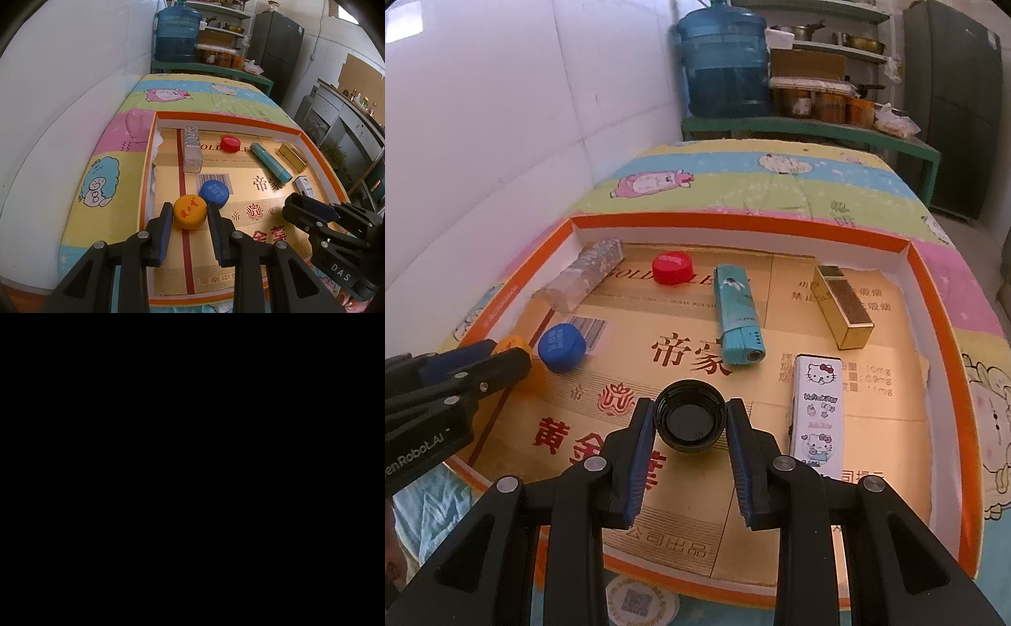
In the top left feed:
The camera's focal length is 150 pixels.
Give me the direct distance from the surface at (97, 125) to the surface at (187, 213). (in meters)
~0.212 m
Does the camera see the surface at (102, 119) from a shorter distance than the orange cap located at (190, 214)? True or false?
false
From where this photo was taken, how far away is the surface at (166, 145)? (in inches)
Maybe 7.9 in.
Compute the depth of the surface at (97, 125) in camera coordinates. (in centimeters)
Approximately 21.0 cm.
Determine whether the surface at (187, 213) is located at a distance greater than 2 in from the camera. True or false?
true
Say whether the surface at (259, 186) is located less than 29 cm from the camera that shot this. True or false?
true
